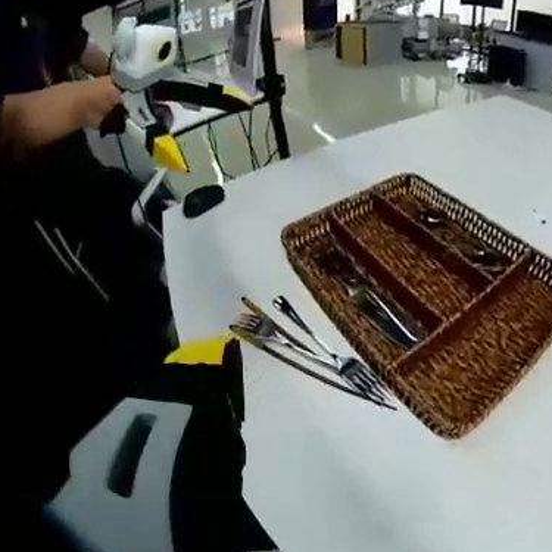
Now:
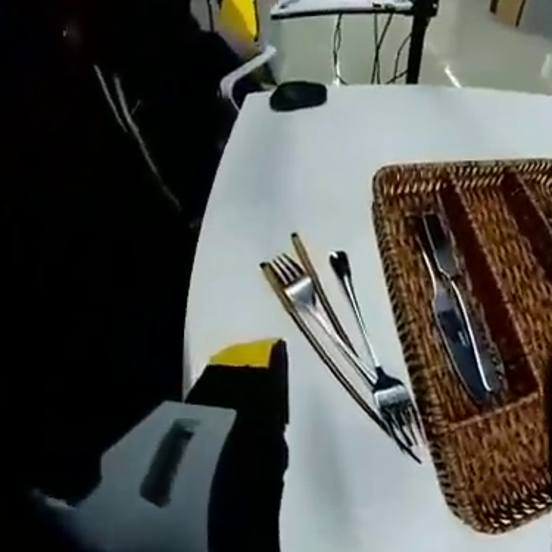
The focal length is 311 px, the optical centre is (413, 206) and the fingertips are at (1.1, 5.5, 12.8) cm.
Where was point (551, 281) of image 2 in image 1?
[434, 257]
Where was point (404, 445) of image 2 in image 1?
[378, 402]
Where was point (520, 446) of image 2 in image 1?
[462, 370]
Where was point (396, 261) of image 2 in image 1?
[318, 286]
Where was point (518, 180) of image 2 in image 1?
[384, 199]
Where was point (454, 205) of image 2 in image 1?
[344, 235]
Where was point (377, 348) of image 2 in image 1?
[329, 344]
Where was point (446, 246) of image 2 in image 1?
[349, 264]
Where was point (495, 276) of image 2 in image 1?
[389, 269]
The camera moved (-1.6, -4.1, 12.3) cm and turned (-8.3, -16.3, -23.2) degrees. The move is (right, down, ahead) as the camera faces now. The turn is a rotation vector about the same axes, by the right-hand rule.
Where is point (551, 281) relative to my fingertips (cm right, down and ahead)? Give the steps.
In image 1: (434, 257)
Lens distortion: too large to triangulate
Estimated depth ≈ 30.5 cm
Right of the camera ≈ 14.9 cm
Down from the camera ≈ 8.1 cm
Offset = (right, down, depth) - fingertips = (14.9, 8.1, 30.5) - (1.1, 5.5, 12.8) = (13.8, 2.6, 17.7) cm
Between the fingers? no
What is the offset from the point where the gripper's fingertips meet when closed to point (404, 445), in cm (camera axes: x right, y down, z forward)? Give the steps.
In image 1: (378, 402)
Lens distortion: too large to triangulate
Estimated depth ≈ 19.4 cm
Right of the camera ≈ -0.7 cm
Down from the camera ≈ 19.0 cm
Offset = (right, down, depth) - fingertips = (-0.7, 19.0, 19.4) - (1.1, 5.5, 12.8) = (-1.8, 13.5, 6.6) cm
Between the fingers? no
